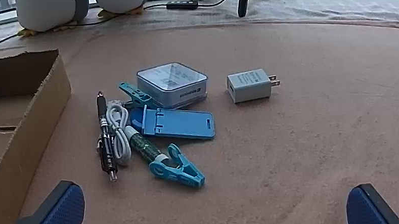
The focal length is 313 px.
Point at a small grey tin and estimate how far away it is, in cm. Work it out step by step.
Position in the image: (171, 84)
Edges: (144, 92), (207, 78)
Size in pixels = √((207 − 144)² + (92 − 78)²) = 65 px
Real size ≈ 7.6 cm
Depth = focal length × real size ÷ size in pixels = 313 × 7.6 ÷ 65 = 36.6 cm
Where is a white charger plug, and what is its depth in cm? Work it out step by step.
Position in the image: (250, 85)
Edges: (227, 90), (274, 81)
Size in pixels = √((274 − 227)² + (90 − 81)²) = 48 px
Real size ≈ 5.7 cm
Depth = focal length × real size ÷ size in pixels = 313 × 5.7 ÷ 48 = 37.2 cm
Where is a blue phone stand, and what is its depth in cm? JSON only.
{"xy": [179, 123], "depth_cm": 33.3}
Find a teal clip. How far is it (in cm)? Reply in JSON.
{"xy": [176, 173], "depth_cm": 27.5}
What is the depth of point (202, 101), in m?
0.38
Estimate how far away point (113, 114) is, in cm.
33.9
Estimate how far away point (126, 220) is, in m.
0.25
